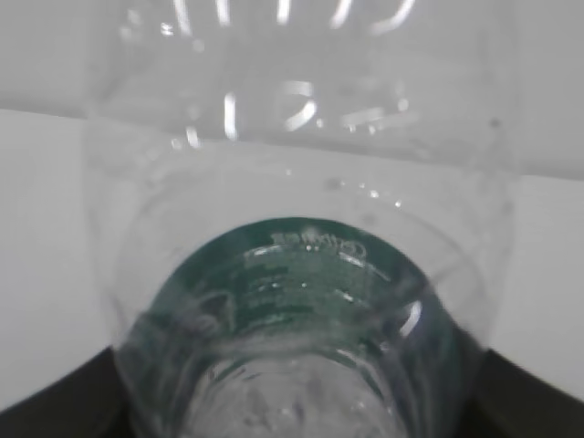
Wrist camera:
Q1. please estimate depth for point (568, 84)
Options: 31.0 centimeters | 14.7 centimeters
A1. 31.0 centimeters

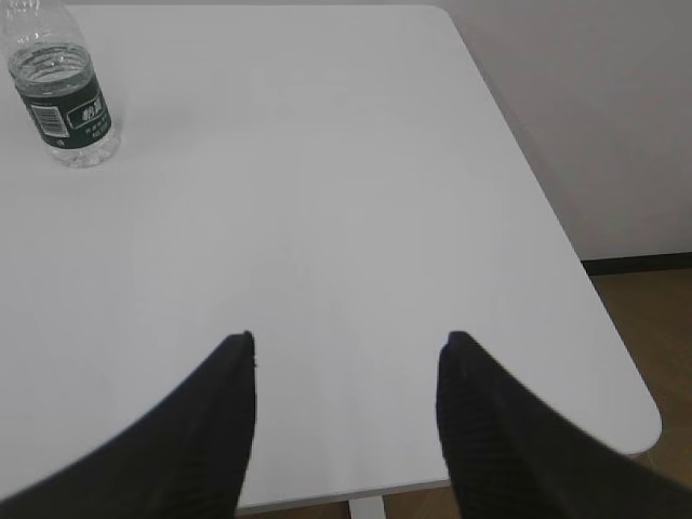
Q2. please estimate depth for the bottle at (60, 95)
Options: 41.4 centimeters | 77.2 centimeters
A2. 41.4 centimeters

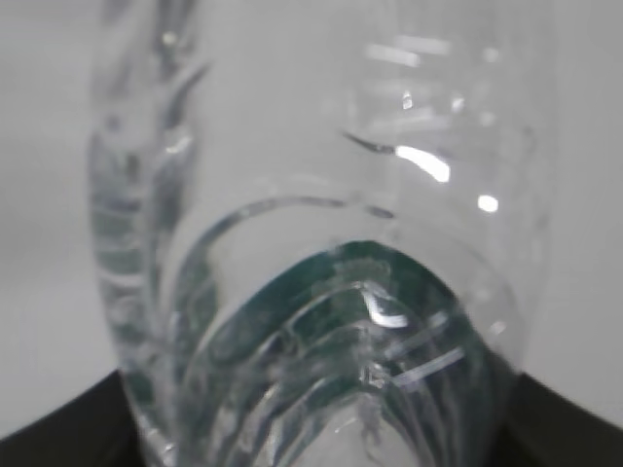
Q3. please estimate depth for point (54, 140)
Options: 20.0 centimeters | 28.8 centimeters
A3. 28.8 centimeters

